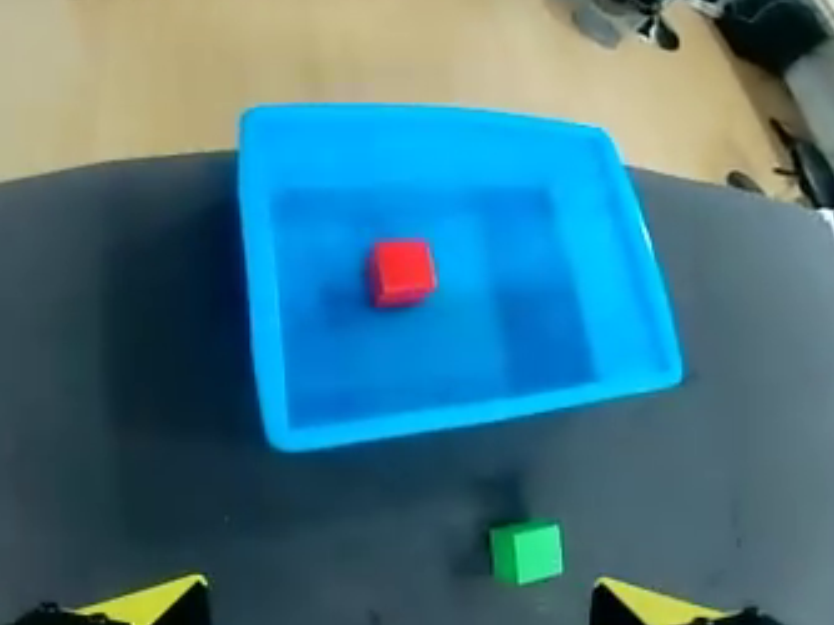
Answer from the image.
Prompt: For someone opposite the camera, to bring the small red cube at (400,263) closer to the green cube at (528,551), should I say move it to your left or right?
Response: left

Prompt: To push the small red cube at (400,263) closer to the green cube at (528,551), which way in the camera image should the gripper shove it, left or right?
Response: right

Prompt: To centre the blue plastic box at (550,313) in view, should the wrist camera pan right or left?
Response: right

Prompt: Does a leftward nudge carry the blue plastic box at (550,313) toward the centre or away from the centre of the image?
Response: toward the centre

